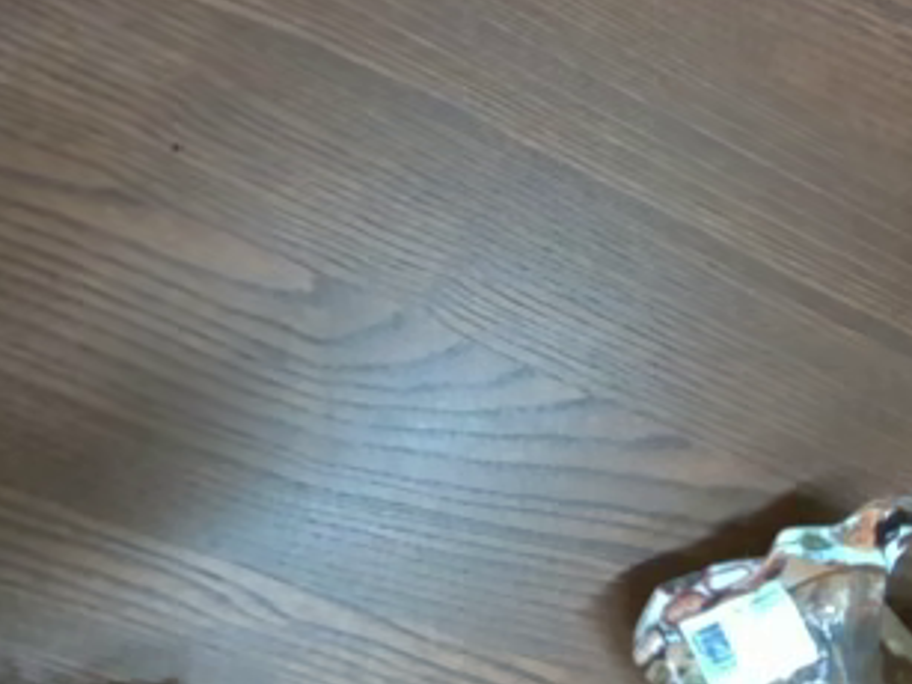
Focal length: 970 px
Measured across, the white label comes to 5.2 cm.
